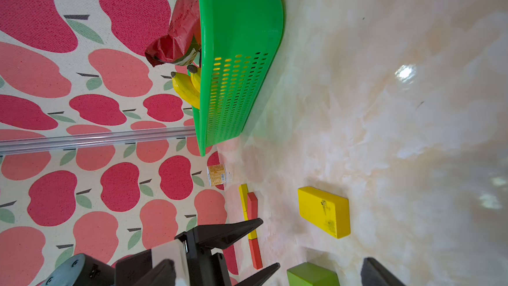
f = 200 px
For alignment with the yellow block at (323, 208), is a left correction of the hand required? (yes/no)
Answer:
No
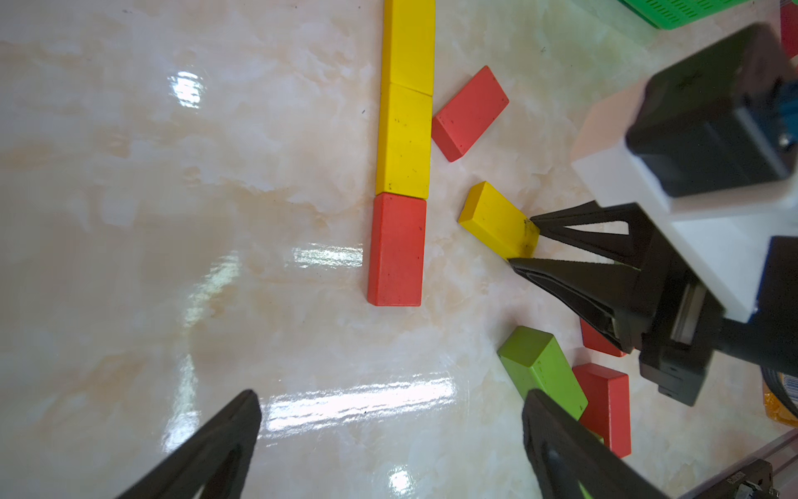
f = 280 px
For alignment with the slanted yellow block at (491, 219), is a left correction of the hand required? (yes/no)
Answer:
No
